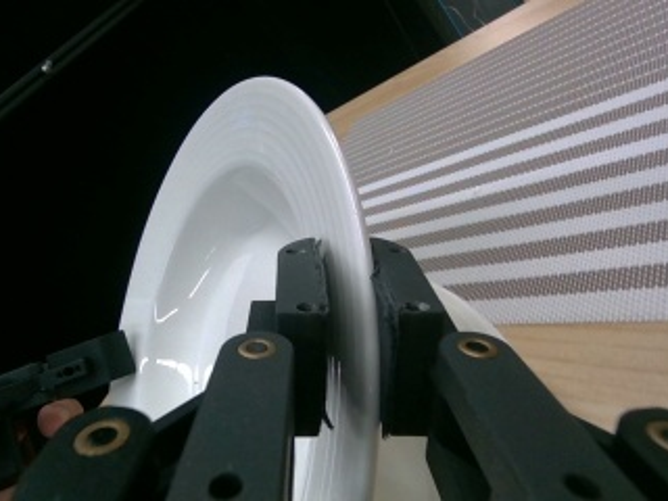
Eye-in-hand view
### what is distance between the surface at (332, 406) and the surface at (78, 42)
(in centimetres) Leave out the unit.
126.1

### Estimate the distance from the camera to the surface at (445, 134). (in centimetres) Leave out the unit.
37.0

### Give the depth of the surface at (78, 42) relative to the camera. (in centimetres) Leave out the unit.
104.8

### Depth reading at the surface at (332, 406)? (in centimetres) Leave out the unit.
8.5

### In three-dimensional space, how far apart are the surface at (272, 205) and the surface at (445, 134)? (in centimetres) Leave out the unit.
24.0

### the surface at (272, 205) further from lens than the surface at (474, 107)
no

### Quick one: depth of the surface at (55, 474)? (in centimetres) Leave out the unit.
4.8

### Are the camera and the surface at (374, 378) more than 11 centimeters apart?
no

